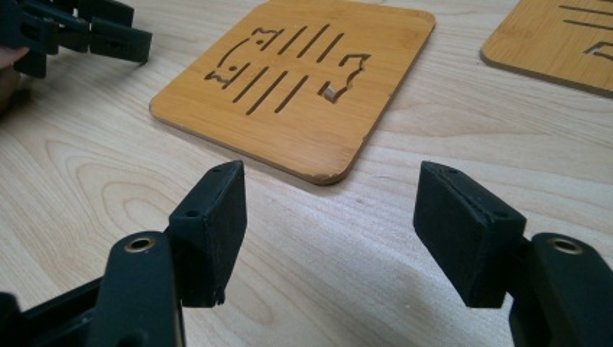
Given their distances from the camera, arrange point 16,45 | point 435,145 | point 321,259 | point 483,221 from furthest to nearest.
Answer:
point 16,45 > point 435,145 > point 321,259 > point 483,221

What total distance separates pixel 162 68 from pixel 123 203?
12.1 cm

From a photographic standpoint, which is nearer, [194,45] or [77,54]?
[194,45]

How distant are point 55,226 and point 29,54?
0.417 ft

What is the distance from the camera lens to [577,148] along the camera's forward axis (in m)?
0.14

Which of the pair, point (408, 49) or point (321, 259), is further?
point (408, 49)

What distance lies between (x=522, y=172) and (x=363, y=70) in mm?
99

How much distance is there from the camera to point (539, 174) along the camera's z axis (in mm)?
134

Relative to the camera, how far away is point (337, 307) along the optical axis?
0.12 metres

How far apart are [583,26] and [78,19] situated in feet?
1.01

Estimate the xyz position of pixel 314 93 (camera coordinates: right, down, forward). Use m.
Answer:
(0.005, -0.046, 0.179)

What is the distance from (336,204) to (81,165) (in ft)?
0.52

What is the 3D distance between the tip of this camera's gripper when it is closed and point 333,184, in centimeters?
3.7

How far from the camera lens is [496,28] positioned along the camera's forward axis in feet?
0.63

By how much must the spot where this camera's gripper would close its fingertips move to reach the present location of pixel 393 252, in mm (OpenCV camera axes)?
(26, 25, 13)

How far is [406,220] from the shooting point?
0.433 feet

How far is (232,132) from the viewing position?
173mm

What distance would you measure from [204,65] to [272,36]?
52 millimetres

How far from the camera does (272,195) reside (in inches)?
5.96

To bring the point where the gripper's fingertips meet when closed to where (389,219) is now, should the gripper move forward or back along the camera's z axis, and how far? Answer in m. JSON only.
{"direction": "forward", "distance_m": 0.021}

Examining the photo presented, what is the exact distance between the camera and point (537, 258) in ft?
0.20

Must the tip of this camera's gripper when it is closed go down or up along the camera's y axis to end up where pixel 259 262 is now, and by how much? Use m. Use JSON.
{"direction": "down", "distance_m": 0.031}

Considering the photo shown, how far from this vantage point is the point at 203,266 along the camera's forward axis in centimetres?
7.2

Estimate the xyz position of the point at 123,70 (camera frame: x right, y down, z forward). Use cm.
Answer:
(-14.5, -8.2, 24.8)

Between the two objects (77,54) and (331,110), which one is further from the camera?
(77,54)

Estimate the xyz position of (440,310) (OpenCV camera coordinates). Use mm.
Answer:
(47, 48, 110)

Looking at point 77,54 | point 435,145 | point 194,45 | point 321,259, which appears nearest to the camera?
point 321,259
